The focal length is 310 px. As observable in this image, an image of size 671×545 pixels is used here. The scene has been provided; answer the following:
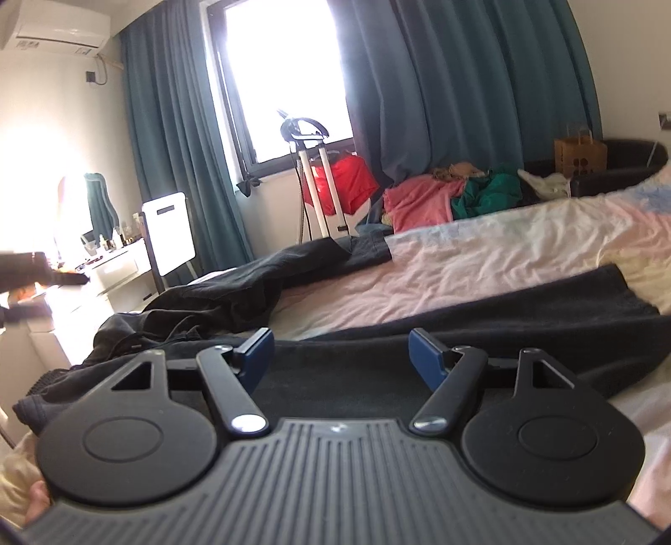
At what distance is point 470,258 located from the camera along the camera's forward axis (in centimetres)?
55.3

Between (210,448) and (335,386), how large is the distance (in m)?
0.28

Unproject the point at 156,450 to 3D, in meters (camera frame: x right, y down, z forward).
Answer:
(-0.034, 0.035, 0.042)

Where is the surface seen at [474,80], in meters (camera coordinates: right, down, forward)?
(0.736, -1.006, 1.411)

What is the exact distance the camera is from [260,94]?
5.831ft

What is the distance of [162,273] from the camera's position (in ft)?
4.32

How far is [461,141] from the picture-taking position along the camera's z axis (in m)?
1.54

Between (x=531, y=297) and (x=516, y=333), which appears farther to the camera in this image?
(x=531, y=297)

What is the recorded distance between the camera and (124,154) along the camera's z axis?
1732 millimetres

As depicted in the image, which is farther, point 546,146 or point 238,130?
point 238,130

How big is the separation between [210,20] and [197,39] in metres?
0.26

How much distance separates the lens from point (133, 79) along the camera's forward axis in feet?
5.30

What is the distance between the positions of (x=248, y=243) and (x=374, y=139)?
1.00 meters

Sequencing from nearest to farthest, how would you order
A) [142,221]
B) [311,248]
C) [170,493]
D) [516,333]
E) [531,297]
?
[170,493] < [516,333] < [531,297] < [311,248] < [142,221]

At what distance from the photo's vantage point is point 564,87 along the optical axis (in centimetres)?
131.8

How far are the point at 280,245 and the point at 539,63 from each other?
2014 mm

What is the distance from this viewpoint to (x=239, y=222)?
6.178 feet

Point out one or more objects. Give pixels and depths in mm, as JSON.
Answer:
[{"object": "garment steamer stand", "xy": [314, 184], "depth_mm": 1272}, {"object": "pale pink sheet", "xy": [462, 268], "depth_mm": 528}, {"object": "teal curtains", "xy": [440, 83], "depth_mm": 1469}, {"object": "black garment", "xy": [482, 318], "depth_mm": 371}]
